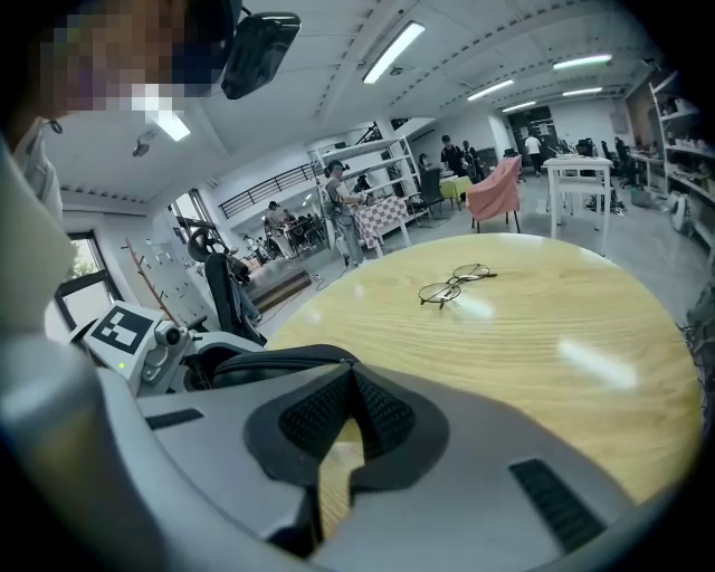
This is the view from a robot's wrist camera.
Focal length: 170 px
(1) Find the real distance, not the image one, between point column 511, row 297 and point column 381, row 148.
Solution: A string stretched from point column 511, row 297 to point column 381, row 148 would measure 13.4 ft.
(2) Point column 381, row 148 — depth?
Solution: Point column 381, row 148 sits 10.1 ft from the camera.
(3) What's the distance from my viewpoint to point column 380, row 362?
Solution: Judging by eye, point column 380, row 362 is 0.6 ft from the camera.
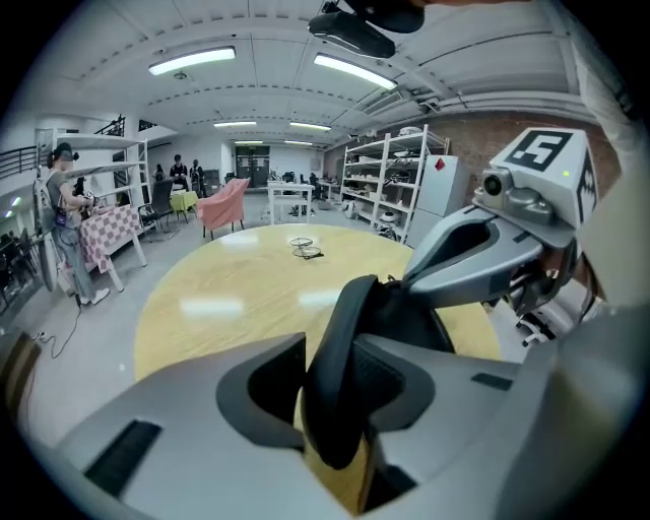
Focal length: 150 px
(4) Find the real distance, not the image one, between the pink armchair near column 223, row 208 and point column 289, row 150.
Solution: A string stretched from the pink armchair near column 223, row 208 to point column 289, row 150 would measure 16.3 ft.
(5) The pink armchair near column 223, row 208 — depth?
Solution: The pink armchair near column 223, row 208 sits 5.6 ft from the camera.
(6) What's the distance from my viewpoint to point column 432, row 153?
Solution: Judging by eye, point column 432, row 153 is 7.1 ft from the camera.
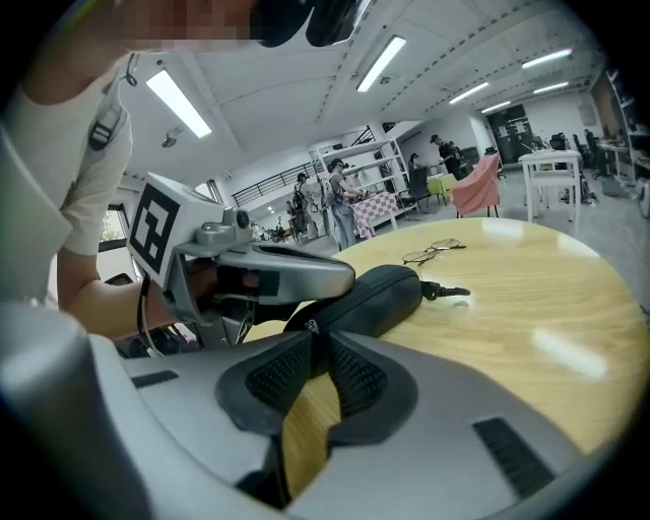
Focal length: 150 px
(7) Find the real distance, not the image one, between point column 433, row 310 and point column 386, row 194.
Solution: A string stretched from point column 433, row 310 to point column 386, row 194 would measure 7.5 ft.
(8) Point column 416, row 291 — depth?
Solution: Point column 416, row 291 sits 0.5 ft from the camera.
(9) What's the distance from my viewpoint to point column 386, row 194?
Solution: Judging by eye, point column 386, row 194 is 6.8 ft from the camera.
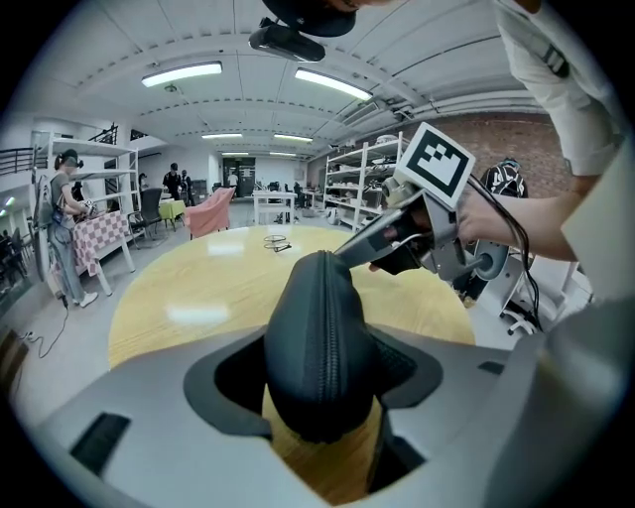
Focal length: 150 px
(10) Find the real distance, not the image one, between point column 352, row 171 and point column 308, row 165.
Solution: A string stretched from point column 352, row 171 to point column 308, row 165 would measure 9.4 ft.
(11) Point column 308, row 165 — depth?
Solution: Point column 308, row 165 sits 17.7 ft from the camera.
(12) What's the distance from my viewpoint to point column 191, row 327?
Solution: Judging by eye, point column 191, row 327 is 0.4 ft from the camera.
